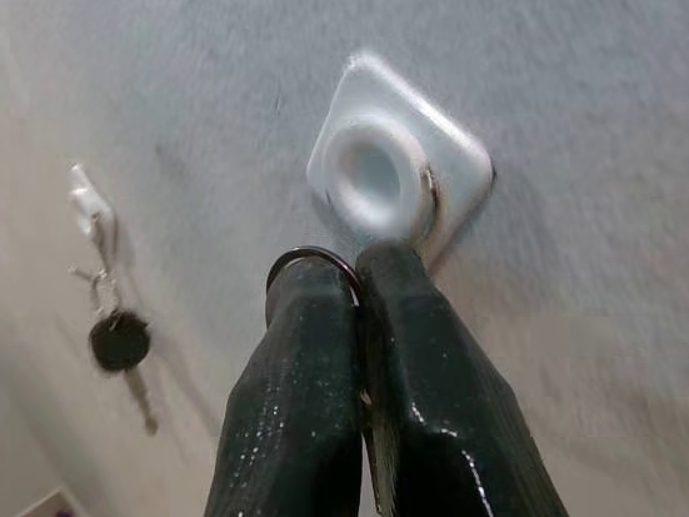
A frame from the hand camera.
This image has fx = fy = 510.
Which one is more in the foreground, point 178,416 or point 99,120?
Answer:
point 99,120
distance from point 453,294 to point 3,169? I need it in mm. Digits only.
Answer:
422
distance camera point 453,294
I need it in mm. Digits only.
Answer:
117
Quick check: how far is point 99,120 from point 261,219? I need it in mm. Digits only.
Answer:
117
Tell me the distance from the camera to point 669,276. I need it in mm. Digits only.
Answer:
84
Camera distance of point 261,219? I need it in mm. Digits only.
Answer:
162
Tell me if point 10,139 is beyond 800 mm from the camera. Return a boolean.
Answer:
False
